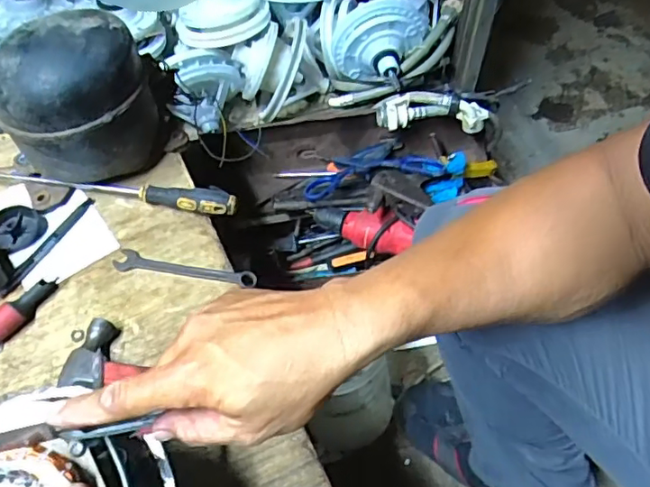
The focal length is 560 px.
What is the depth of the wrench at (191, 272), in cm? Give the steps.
Opposite edges: (113, 261), (256, 279)
Physical span across the view: about 15.3 cm
Apparent span = sqrt((256 - 113)^2 + (279 - 261)^2) = 144 px
Depth = focal length * physical span / apparent span = 560 * 15.3 / 144 = 59.5 cm
